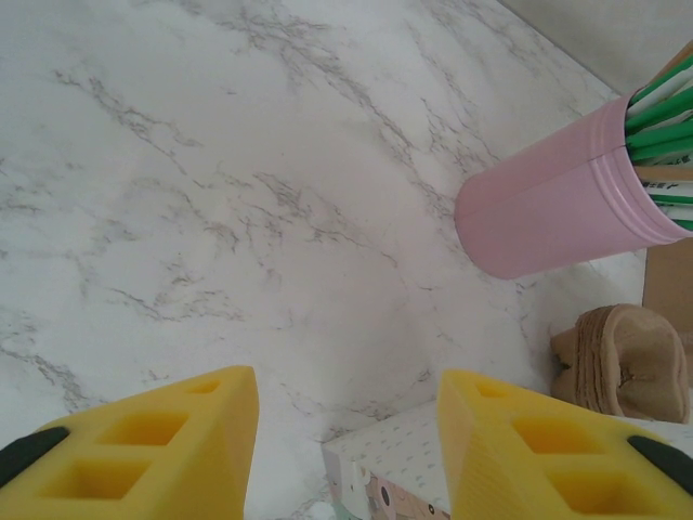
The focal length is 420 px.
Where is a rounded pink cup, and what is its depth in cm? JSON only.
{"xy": [566, 203], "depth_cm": 28.4}
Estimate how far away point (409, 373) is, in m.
0.332
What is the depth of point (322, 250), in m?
0.322
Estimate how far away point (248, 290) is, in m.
0.292
